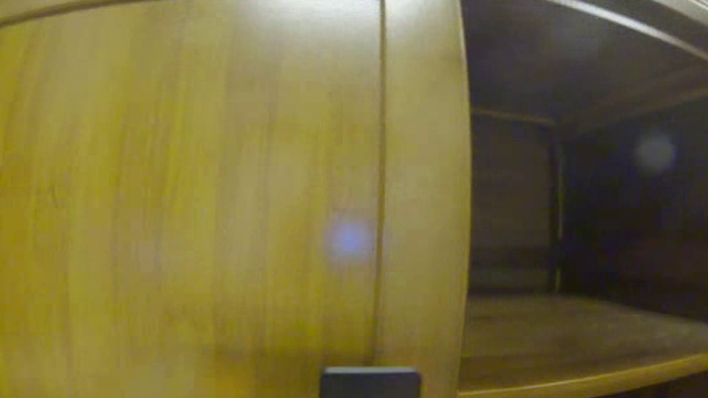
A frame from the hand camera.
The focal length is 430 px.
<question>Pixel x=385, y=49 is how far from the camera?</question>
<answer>I'd estimate 16.7 cm.</answer>
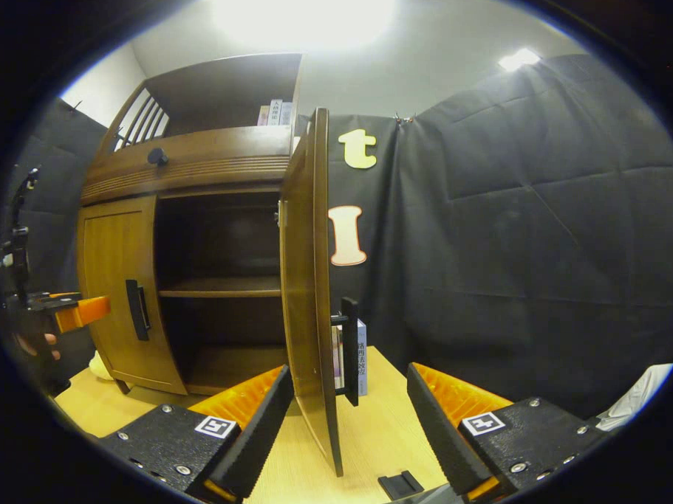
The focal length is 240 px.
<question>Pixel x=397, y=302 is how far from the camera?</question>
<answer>I'd estimate 107.5 cm.</answer>
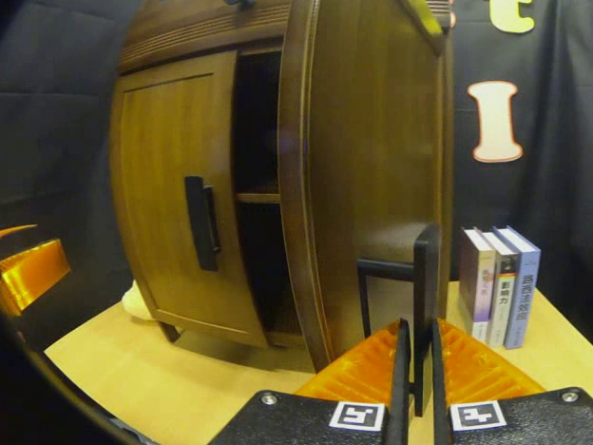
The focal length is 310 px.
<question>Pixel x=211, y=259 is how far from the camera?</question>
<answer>I'd estimate 42.0 cm.</answer>
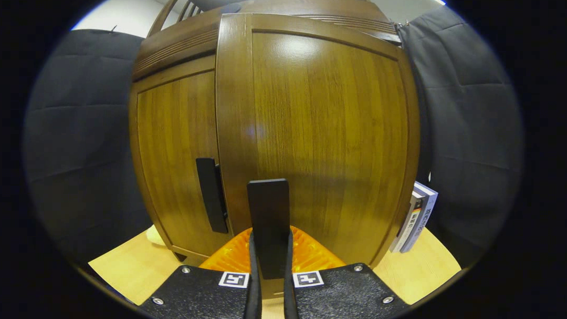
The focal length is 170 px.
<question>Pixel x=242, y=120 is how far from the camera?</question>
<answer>I'd estimate 14.2 cm.</answer>
